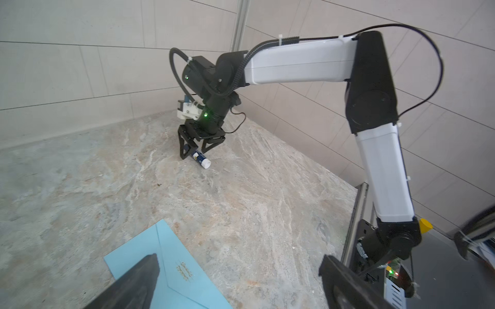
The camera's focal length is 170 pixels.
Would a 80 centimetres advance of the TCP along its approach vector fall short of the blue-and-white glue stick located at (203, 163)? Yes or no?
No
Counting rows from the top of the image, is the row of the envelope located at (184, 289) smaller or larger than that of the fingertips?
Larger
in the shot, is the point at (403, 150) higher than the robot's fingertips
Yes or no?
Yes
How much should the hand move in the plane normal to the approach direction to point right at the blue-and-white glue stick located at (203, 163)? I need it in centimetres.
9.7 to the left / 13.6 down
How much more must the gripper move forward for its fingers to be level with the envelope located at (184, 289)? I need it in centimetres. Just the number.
11.6
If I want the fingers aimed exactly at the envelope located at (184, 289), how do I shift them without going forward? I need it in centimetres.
9.0 to the left / 22.4 down
